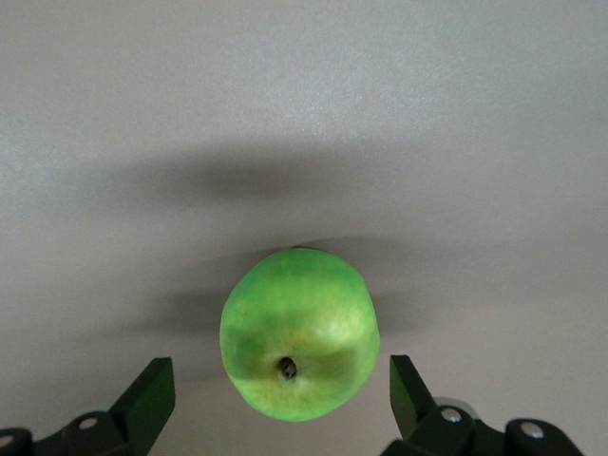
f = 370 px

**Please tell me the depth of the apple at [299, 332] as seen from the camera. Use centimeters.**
Its depth is about 15.6 centimeters.

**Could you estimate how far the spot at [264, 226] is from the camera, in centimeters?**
It's roughly 21.1 centimeters from the lens.

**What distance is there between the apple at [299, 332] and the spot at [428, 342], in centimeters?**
About 11.1 centimeters, straight-line.

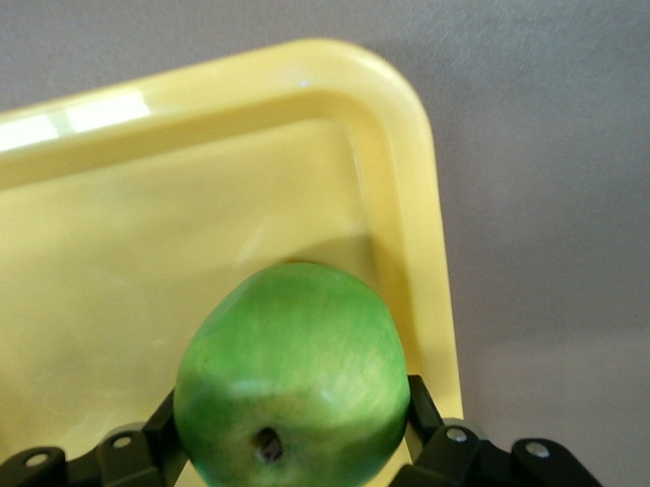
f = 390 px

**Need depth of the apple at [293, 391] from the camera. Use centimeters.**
10.7 centimeters or so.

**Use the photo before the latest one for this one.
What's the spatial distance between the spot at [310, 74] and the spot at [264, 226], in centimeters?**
My estimate is 8.6 centimeters.

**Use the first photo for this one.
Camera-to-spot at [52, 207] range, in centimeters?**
Somewhere near 20.7 centimeters.

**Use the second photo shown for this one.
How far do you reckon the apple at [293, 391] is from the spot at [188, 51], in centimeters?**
~12.4 centimeters

